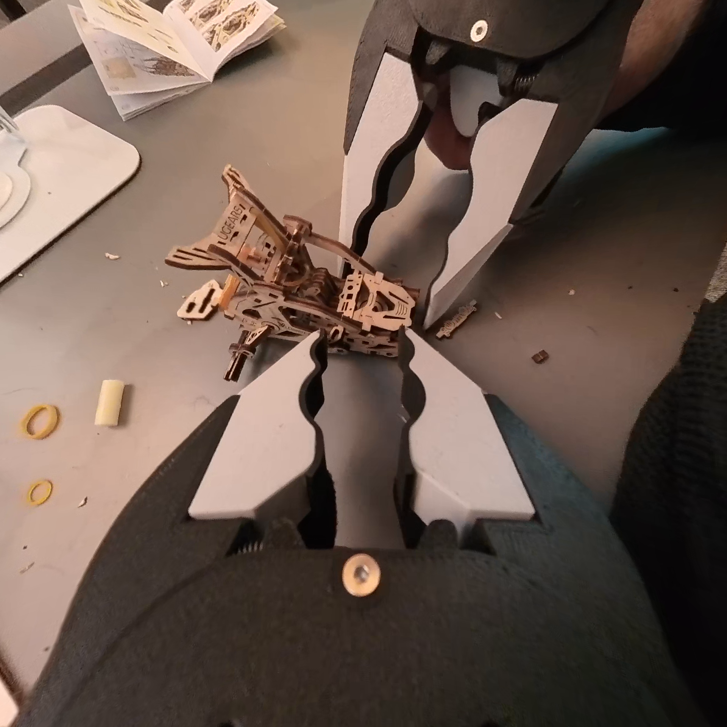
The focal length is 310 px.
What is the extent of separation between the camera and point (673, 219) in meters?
0.191

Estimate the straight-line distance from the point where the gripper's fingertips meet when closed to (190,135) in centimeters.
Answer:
26.2

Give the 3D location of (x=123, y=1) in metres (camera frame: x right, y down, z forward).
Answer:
(-0.233, -0.352, 0.296)

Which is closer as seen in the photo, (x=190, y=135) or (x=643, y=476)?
(x=643, y=476)

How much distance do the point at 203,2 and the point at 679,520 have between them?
567mm

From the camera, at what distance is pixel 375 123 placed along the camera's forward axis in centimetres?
14.0

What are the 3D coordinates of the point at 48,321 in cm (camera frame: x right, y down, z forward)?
(-21.1, -2.8, 20.5)

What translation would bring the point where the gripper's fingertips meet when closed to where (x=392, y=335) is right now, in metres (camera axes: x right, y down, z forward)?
(0.014, 0.001, 0.001)

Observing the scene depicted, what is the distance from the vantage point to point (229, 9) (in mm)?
304

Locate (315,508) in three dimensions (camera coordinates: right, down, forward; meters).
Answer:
(-0.023, 0.071, 0.149)

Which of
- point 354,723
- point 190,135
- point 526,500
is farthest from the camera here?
point 190,135

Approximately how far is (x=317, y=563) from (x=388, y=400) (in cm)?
11.8

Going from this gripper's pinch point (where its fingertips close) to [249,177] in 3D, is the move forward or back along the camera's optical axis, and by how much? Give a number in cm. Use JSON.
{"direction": "forward", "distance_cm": 8.8}

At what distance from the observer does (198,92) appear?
11.30 inches

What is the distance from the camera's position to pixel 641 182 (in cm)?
20.3

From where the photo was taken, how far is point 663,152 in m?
0.211

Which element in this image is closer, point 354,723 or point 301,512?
point 354,723

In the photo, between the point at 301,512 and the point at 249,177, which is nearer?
the point at 301,512

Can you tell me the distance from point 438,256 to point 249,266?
0.121 m

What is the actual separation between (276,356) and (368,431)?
0.231 ft

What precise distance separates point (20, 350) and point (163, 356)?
0.100 metres

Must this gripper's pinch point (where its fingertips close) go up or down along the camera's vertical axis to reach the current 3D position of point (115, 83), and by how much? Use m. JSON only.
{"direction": "up", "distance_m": 0.234}

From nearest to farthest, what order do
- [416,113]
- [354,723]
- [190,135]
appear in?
[354,723] → [416,113] → [190,135]

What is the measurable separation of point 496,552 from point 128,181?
1.126 feet

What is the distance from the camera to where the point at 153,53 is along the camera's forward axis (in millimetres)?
301

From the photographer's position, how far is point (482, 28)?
0.111 metres

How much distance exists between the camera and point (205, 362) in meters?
0.184
